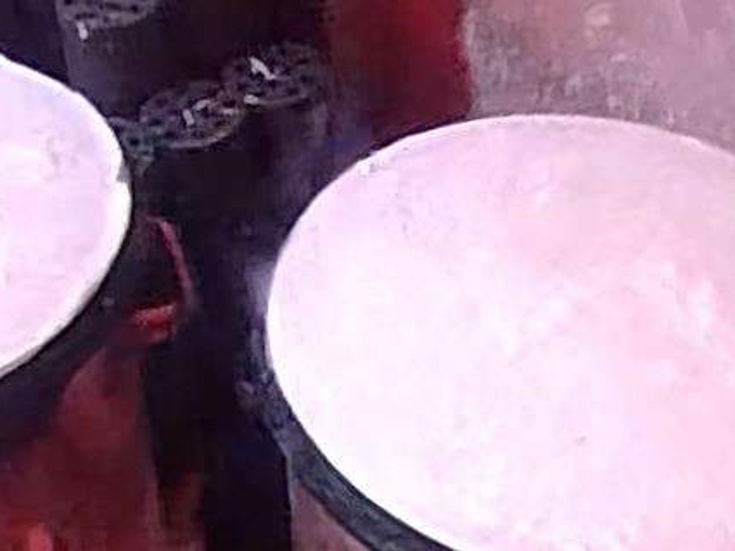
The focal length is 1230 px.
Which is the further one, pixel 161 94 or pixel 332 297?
pixel 161 94

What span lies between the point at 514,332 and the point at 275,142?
47.3cm

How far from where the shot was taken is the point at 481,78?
1.38 m

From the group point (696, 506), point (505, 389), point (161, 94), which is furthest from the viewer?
point (161, 94)

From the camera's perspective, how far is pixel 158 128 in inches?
44.61

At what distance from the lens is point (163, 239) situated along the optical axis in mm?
905

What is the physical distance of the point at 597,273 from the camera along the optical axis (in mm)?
768

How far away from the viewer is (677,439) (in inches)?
26.89

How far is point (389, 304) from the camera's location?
2.435 feet

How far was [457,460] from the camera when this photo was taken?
2.205ft

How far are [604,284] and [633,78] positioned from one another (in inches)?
22.98

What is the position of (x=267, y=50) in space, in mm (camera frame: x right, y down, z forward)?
(-94, -211, 1145)

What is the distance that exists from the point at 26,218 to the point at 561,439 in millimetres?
354

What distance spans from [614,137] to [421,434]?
0.985ft

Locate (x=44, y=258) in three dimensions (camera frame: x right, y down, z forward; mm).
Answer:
(-197, -11, 740)

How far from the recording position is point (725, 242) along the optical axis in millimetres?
793

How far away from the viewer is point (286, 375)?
0.70m

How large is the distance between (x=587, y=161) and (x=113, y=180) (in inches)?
12.56

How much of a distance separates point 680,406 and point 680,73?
0.64 metres

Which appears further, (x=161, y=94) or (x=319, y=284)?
(x=161, y=94)

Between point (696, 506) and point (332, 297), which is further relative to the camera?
point (332, 297)

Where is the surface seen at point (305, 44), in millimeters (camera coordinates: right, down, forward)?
(-59, -219, 1152)

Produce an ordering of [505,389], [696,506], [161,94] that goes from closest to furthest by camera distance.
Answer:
[696,506] < [505,389] < [161,94]
